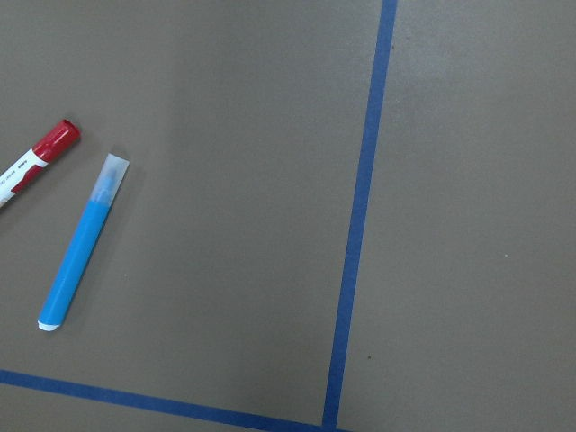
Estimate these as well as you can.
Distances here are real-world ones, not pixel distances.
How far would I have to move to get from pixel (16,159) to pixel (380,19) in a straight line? 284 millimeters
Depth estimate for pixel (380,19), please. 290 millimeters
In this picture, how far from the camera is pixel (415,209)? 284 millimeters
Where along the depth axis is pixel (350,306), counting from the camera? 286 millimeters
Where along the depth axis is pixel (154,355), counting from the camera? 296 millimeters
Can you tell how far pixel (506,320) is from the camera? 278 millimeters
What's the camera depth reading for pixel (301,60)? 293 millimeters
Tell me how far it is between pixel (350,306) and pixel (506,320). 104 millimeters
